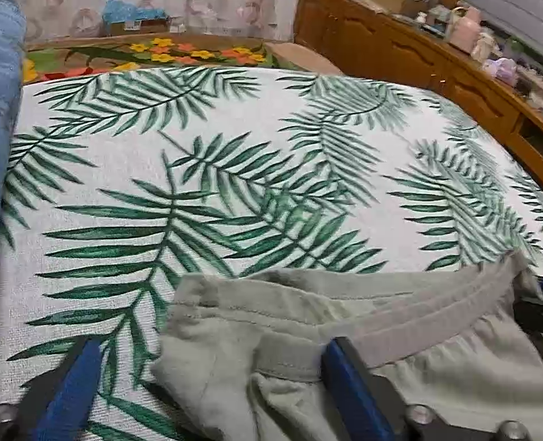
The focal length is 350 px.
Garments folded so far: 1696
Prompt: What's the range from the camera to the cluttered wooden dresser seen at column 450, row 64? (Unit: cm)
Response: 126.1 cm

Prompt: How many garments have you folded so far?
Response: I have folded 1696 garments so far.

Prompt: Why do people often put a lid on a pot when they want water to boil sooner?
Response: A lid keeps heat and steam from escaping, so the water heats up faster.

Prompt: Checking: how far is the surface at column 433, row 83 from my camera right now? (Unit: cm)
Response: 135.7 cm

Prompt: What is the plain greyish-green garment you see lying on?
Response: It is lying on the white leaf-print cloth.

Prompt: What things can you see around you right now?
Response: I can see a greyish-green garment, a white cloth with green leaves, a colourful flowered fabric, a wooden cabinet with items on top, and parts of a gripper.

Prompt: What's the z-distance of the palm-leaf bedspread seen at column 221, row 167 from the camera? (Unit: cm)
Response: 19.6 cm

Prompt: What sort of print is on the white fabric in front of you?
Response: Green palm-like leaves

